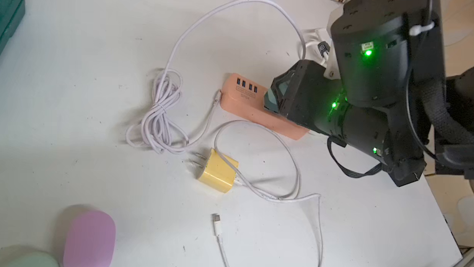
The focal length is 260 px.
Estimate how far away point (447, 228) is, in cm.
58.5
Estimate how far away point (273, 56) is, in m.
0.515
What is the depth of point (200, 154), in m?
0.354
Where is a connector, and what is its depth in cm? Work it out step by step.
Location: (219, 175)
Opposite edges: (196, 152), (229, 190)
Apparent size = √((229 - 196)² + (190 - 152)²) = 50 px
Actual size ≈ 6.8 cm
Distance = focal length · actual size / apparent size = 260 · 6.8 / 50 = 35.4 cm
